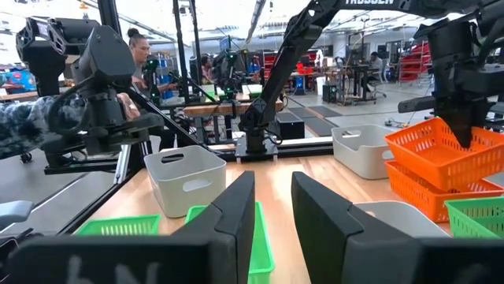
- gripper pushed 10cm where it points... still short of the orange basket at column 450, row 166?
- Yes.
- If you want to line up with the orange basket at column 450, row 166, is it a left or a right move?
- Right.
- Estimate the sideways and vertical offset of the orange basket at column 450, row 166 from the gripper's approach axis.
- 28.3cm to the right, then 10.9cm down.
